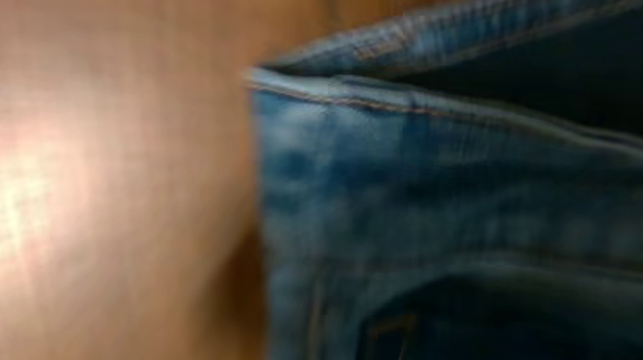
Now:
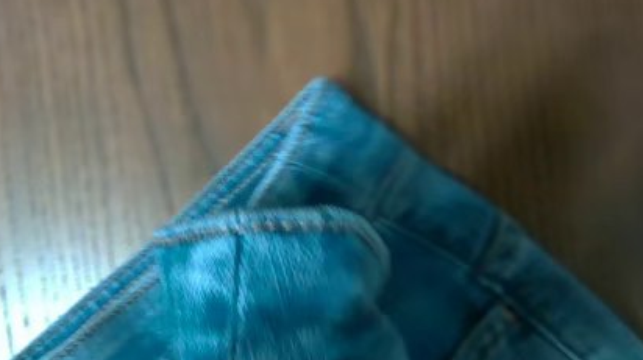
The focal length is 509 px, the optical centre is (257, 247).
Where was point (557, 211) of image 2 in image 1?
out of view
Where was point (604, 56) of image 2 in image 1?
out of view
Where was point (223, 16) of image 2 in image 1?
out of view
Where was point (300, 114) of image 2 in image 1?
out of view
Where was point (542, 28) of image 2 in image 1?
out of view
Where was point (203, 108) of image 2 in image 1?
out of view
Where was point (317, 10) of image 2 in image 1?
out of view
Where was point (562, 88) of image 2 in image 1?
out of view
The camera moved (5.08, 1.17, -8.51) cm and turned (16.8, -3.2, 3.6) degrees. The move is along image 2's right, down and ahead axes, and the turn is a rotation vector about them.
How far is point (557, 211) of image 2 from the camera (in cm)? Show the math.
Match in image 1: out of view, so can't triangulate
Depth ≈ 19.6 cm
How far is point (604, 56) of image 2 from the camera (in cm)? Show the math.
Match in image 1: out of view, so can't triangulate
Depth ≈ 19.4 cm
